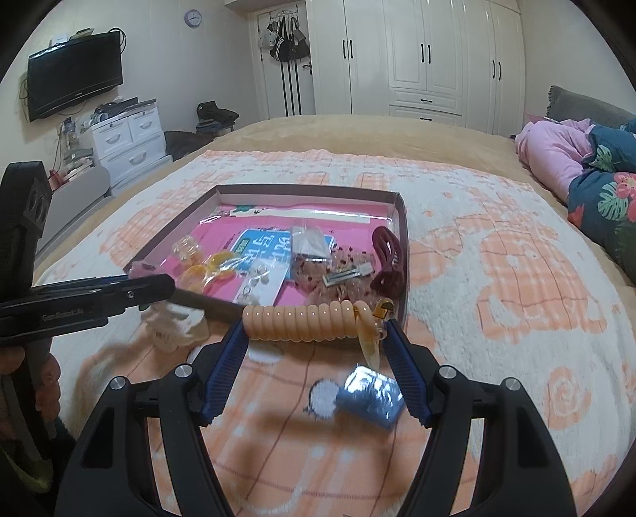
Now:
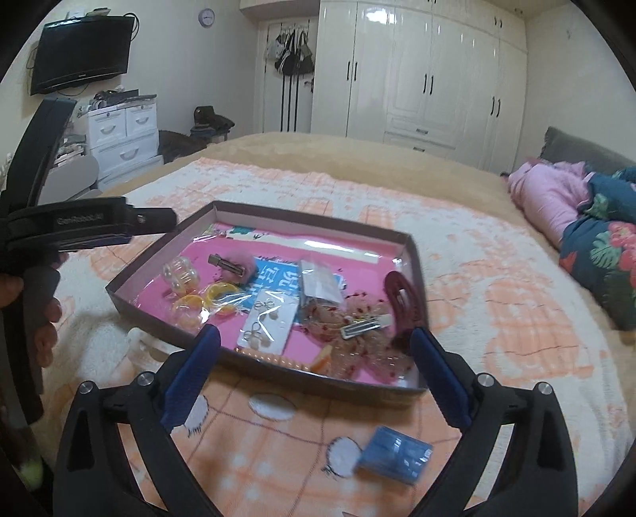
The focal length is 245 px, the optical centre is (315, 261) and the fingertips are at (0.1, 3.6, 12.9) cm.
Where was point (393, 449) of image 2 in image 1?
[371, 393]
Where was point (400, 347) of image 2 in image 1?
[380, 292]
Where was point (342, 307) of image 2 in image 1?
[327, 260]
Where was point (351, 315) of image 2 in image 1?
[335, 266]
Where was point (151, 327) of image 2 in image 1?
[162, 295]
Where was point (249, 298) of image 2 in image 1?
[247, 262]
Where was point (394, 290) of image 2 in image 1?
[381, 243]
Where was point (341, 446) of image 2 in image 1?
[323, 388]
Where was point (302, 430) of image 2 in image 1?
[287, 372]
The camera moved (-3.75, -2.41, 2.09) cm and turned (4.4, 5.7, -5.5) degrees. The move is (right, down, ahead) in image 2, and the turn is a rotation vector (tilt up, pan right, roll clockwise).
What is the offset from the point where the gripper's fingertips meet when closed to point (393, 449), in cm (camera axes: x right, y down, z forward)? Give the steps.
Same point in image 1: (371, 393)
Lens distortion: too large to triangulate
Depth by eye ≈ 11.2 cm
Right of the camera ≈ 4.8 cm
Down from the camera ≈ 11.6 cm
From the fingertips = (right, down, depth) - fingertips = (4.8, 11.6, 11.2) - (0.1, 3.6, 12.9) = (4.7, 8.0, -1.7) cm
Is that point where the fingertips would close? no
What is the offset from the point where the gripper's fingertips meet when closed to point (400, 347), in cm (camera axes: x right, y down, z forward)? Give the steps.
Same point in image 1: (380, 292)
Lens distortion: too large to triangulate
Depth by eye ≈ 18.1 cm
Right of the camera ≈ 6.9 cm
Down from the camera ≈ 7.0 cm
From the fingertips = (right, down, depth) - fingertips = (6.9, 7.0, 18.1) - (0.1, 3.6, 12.9) = (6.8, 3.4, 5.2) cm
Is that point where the fingertips would close? no
